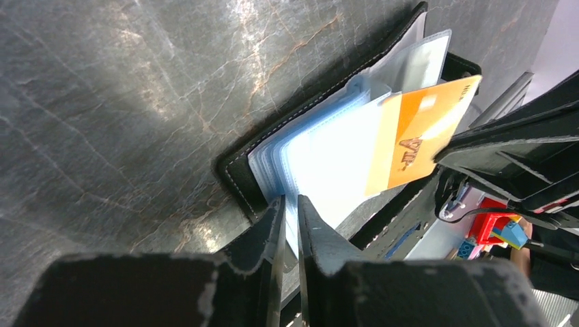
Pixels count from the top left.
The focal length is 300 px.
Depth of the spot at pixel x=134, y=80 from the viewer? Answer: ~8.7 cm
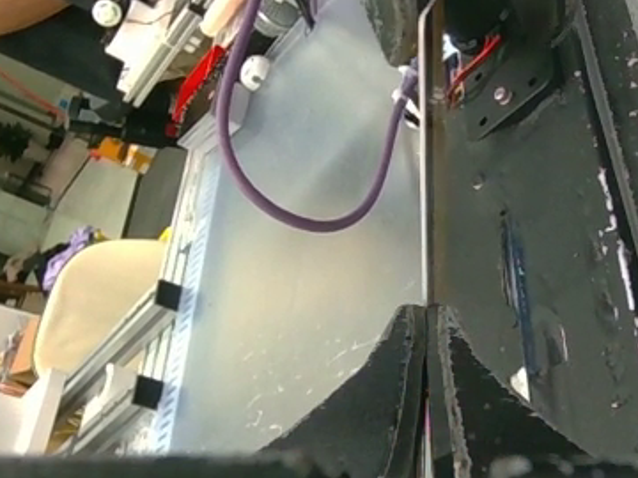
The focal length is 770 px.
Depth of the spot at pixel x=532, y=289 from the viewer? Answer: ~36.4 cm
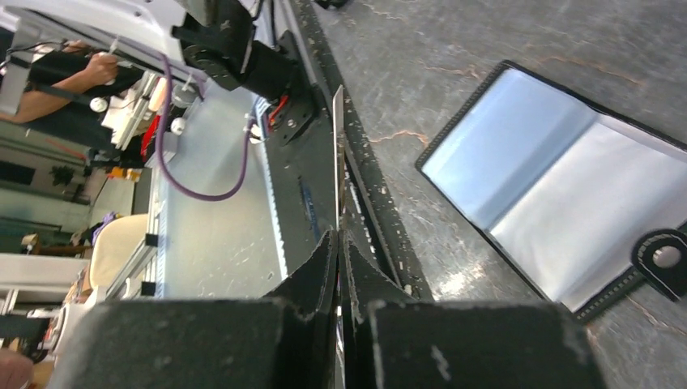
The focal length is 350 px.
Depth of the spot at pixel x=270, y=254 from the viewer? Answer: ~41.5 cm
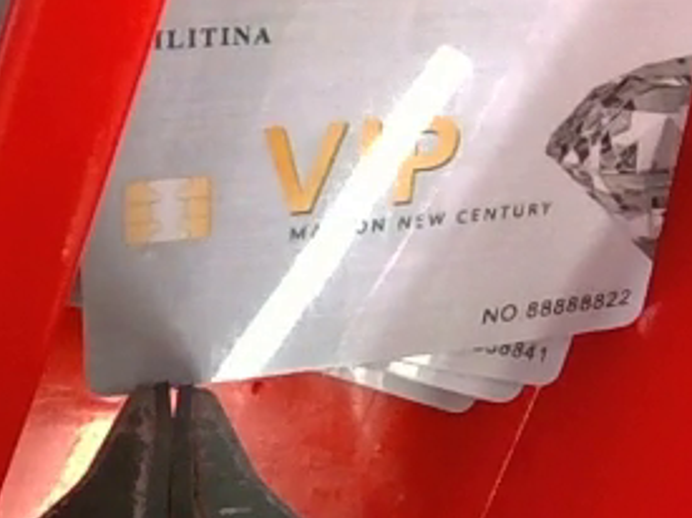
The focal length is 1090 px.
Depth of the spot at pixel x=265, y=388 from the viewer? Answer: ~17.0 cm
